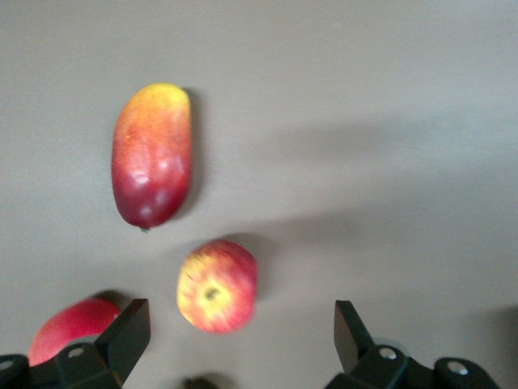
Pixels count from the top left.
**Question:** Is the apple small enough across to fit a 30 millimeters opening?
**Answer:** nope

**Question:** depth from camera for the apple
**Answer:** 239 millimeters

